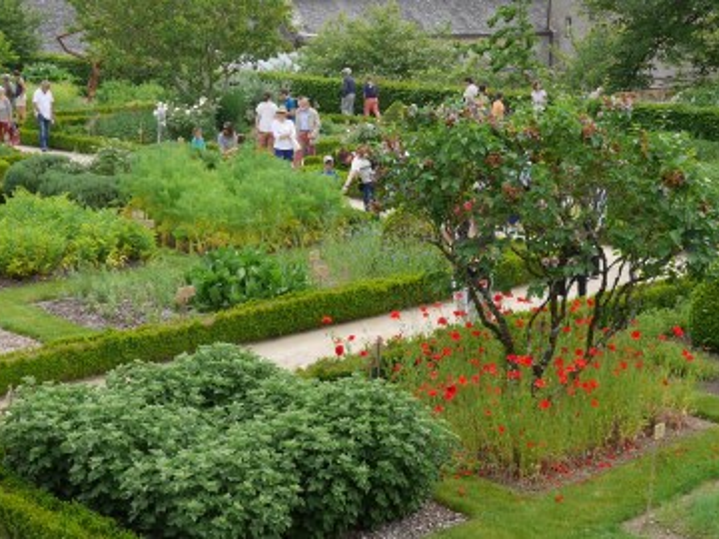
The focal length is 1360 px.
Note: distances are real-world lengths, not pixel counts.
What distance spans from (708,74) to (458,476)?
892 inches

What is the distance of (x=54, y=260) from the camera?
50.0 feet

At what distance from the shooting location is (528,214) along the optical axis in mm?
9568

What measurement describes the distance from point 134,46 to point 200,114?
225 centimetres

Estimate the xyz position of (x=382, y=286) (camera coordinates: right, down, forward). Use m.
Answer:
(0.24, 0.17, 13.89)

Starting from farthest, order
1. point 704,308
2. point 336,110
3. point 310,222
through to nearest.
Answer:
point 336,110 > point 310,222 > point 704,308

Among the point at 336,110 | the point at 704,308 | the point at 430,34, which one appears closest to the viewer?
the point at 704,308

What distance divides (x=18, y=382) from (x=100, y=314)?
2280 millimetres

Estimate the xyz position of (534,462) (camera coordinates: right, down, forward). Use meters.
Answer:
(1.18, 1.30, 9.19)

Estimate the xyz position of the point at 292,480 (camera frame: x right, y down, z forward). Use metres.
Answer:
(-0.38, 1.20, 7.76)

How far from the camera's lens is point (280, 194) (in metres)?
16.7

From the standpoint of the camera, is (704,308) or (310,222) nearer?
(704,308)

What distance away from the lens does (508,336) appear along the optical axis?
10398mm

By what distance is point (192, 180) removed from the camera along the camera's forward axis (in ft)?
56.3

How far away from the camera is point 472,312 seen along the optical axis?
1287 centimetres

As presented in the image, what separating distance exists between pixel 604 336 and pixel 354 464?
3.10 m

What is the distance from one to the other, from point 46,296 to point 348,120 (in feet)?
50.3

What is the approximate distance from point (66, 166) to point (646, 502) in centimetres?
1261

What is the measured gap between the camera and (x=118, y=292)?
45.7 ft

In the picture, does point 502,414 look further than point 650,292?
No

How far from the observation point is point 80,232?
15.7 meters

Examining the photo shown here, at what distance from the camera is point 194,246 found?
16.6 meters
